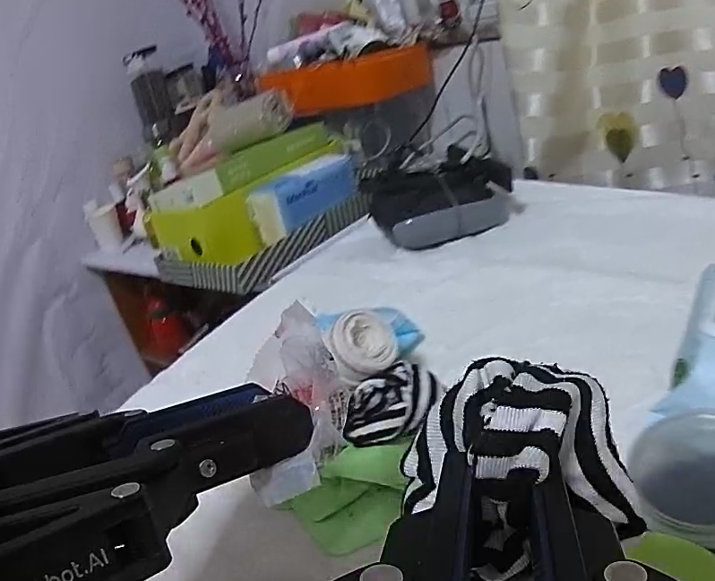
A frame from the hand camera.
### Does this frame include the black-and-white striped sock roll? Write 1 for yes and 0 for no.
1

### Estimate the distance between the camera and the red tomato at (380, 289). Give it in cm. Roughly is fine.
I can't see the red tomato here.

